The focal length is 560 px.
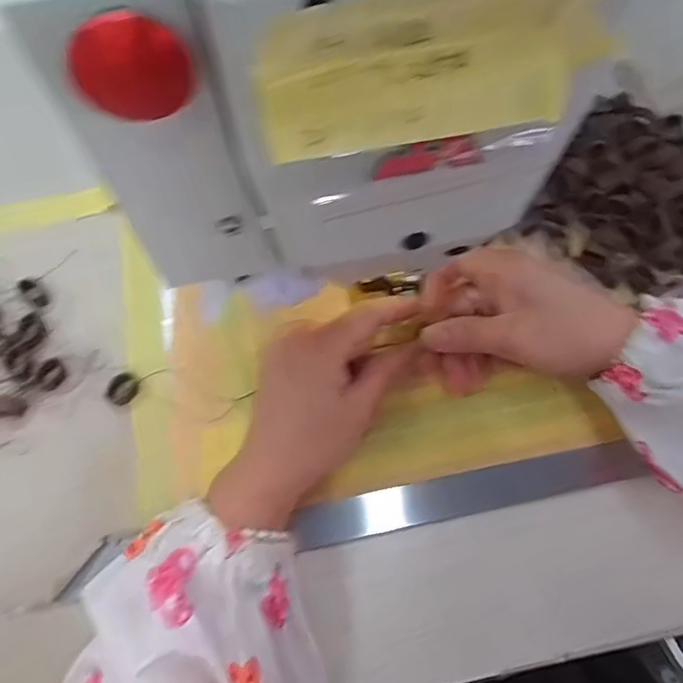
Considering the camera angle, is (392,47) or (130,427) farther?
(130,427)

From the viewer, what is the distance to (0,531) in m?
0.30

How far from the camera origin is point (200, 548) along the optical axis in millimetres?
248

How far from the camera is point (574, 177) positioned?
1.213 ft

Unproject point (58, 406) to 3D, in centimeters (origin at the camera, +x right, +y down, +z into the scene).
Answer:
(-17.0, 3.9, 33.5)

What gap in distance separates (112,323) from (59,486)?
0.340 ft

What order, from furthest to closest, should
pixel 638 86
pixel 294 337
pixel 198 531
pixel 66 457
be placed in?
pixel 638 86 → pixel 66 457 → pixel 294 337 → pixel 198 531

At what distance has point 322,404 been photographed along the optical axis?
0.28 meters

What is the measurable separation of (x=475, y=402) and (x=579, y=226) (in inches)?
5.61

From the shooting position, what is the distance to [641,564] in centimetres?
30.4

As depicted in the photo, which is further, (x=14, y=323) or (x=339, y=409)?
(x=14, y=323)

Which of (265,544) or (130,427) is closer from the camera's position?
(265,544)

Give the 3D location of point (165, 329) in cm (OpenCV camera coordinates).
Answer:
(-10.9, -0.7, 34.6)

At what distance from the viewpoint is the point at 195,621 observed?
225mm

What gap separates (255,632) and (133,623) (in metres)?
0.05

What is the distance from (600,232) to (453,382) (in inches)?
5.67

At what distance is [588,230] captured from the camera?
1.202 ft

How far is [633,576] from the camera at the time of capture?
0.989 feet

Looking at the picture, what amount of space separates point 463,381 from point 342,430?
8.5 cm

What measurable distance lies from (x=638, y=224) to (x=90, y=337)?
0.36 m

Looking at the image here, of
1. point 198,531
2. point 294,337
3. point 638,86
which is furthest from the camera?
point 638,86

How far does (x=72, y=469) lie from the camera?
1.056 feet

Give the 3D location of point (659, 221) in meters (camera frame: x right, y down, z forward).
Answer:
(0.201, -0.076, 0.352)
